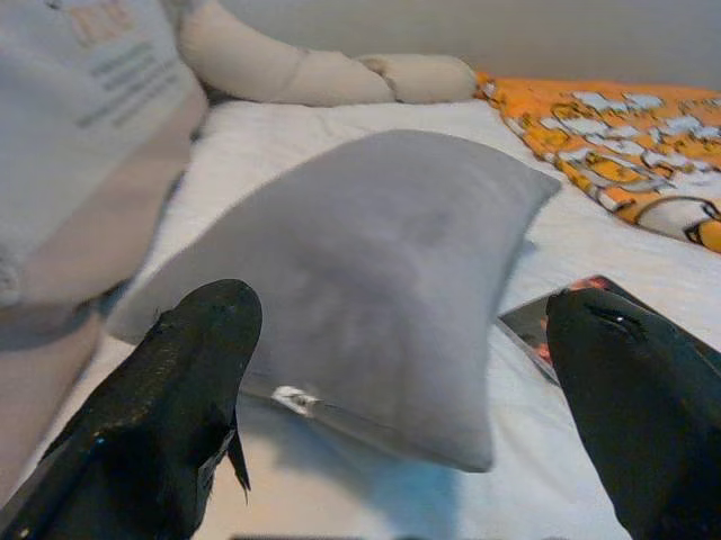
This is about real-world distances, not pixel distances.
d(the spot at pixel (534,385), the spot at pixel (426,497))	135mm
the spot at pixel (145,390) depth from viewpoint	63mm
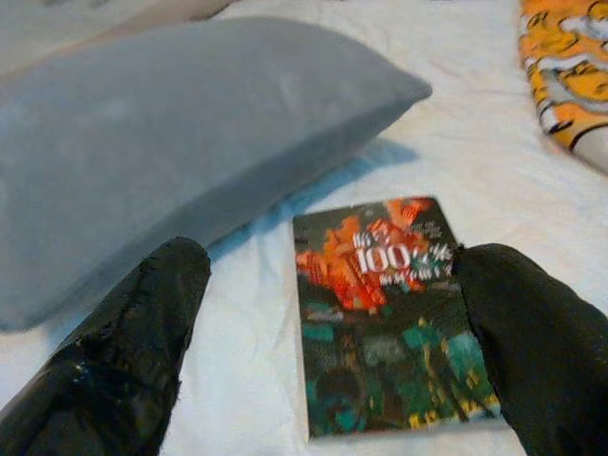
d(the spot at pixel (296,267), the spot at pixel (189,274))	242mm
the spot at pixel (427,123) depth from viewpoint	509mm
